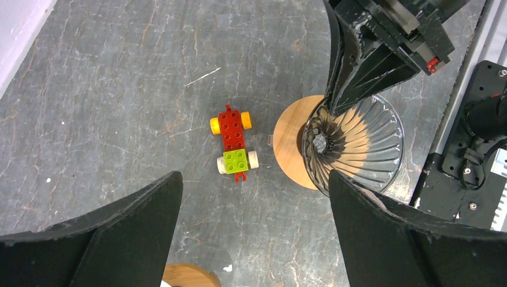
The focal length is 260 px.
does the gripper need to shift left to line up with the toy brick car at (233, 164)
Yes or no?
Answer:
Yes
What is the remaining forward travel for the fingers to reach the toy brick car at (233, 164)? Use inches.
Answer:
5.3 inches
